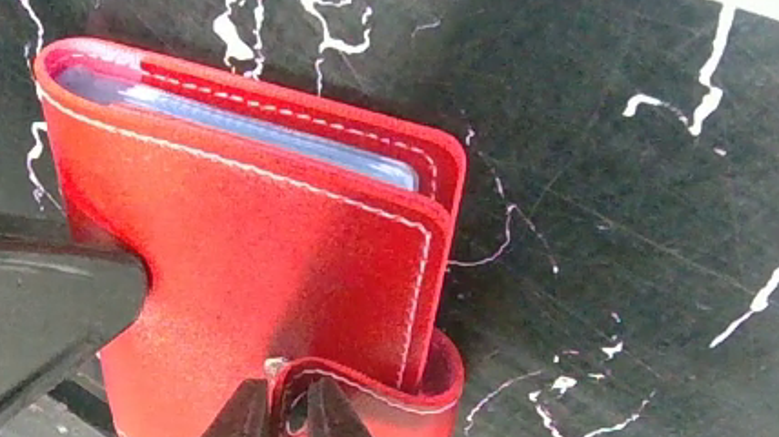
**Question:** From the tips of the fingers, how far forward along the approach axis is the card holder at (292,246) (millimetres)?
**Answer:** 11 millimetres.

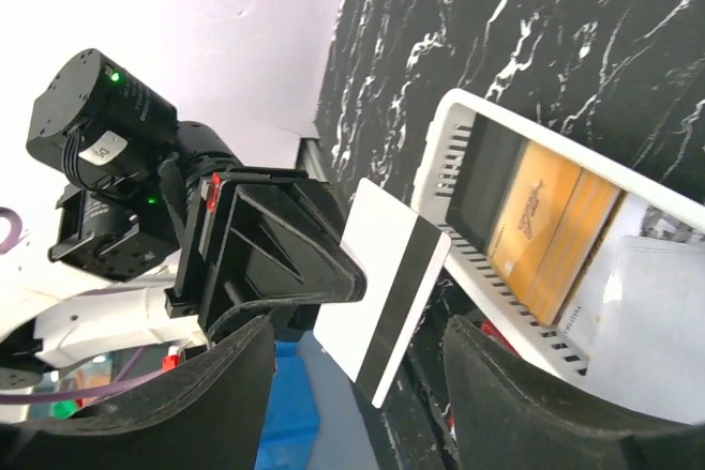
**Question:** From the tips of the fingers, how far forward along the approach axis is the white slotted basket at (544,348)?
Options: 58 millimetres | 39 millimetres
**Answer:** 39 millimetres

